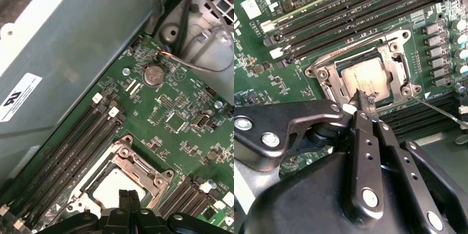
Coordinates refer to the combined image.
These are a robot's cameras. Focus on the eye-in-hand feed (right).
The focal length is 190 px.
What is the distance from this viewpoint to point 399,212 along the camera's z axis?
0.073 meters

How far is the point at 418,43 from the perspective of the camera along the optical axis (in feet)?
0.578

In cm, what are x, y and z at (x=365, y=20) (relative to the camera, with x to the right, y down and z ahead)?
(1.2, -8.2, 16.2)

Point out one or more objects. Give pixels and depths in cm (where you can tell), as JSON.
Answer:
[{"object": "cpu cover", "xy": [324, 73], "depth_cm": 18.1}, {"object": "thin locking lever", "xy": [445, 112]}]

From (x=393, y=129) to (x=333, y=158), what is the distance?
0.485 feet

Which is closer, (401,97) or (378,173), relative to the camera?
(378,173)

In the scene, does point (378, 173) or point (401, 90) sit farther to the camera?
point (401, 90)

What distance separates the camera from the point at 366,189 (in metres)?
0.066

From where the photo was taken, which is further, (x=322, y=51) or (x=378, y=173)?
(x=322, y=51)

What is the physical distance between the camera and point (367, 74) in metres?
0.180

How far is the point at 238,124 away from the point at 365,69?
0.131 meters

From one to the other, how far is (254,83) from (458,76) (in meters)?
0.204

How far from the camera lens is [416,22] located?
0.548 feet

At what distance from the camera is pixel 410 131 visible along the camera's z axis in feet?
0.734

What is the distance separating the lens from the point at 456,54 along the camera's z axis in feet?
0.590

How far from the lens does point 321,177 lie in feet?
0.229

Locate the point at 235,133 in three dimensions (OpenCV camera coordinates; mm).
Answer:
(-39, 5, 64)

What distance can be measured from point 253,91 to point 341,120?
12.5 centimetres
